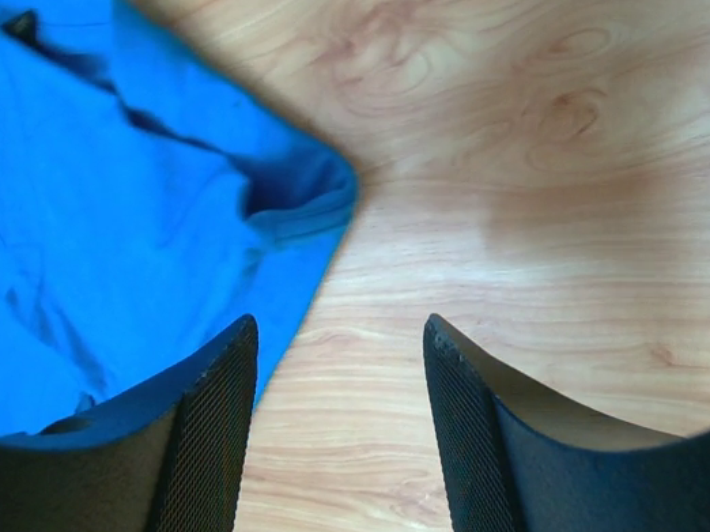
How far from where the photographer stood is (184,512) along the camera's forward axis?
0.266ft

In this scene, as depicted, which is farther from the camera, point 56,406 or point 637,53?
point 56,406

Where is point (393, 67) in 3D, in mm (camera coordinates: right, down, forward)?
(11, -58, 152)

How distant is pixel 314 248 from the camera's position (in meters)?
0.188

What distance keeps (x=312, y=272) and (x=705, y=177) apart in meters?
0.125

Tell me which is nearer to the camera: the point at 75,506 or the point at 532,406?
the point at 75,506

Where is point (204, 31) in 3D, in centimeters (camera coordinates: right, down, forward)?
(-5.1, -8.0, 17.6)

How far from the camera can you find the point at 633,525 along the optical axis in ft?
0.162

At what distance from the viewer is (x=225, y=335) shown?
126 millimetres

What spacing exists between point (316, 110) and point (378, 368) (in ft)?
0.333

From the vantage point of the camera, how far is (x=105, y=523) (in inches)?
2.28

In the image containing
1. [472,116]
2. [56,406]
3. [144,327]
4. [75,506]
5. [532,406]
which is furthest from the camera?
[56,406]

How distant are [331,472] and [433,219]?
0.491ft

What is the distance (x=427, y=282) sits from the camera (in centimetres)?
18.1

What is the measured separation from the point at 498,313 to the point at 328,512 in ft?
0.532

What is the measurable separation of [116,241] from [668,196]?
0.203m

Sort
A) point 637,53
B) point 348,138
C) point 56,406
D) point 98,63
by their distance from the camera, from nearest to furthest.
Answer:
point 637,53 < point 348,138 < point 98,63 < point 56,406

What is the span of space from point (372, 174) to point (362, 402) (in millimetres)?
101

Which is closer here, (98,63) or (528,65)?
(528,65)

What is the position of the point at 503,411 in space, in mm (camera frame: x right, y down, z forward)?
(23, 22, 81)

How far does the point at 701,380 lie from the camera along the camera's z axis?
0.503 ft

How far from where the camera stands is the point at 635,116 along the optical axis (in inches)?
5.13

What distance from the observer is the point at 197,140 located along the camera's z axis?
0.604ft
